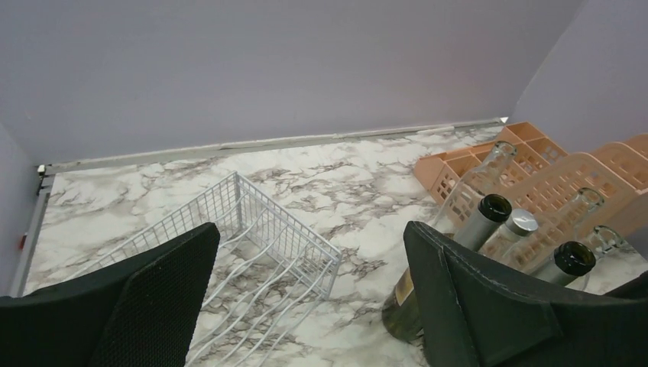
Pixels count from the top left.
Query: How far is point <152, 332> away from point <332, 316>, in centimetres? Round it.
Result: Estimated: 45 cm.
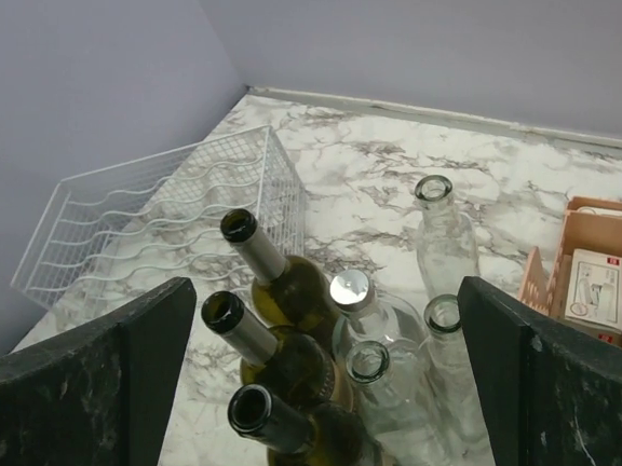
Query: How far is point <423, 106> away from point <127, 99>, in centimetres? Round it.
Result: Estimated: 54 cm.
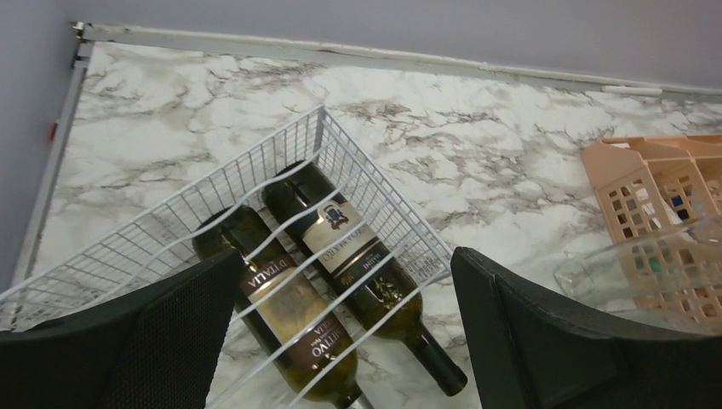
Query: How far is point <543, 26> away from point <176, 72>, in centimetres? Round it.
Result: Estimated: 53 cm.
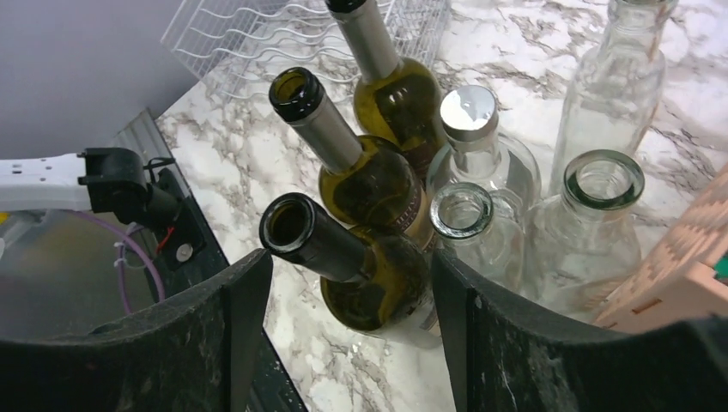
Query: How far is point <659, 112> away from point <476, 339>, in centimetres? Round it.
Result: Estimated: 46 cm.
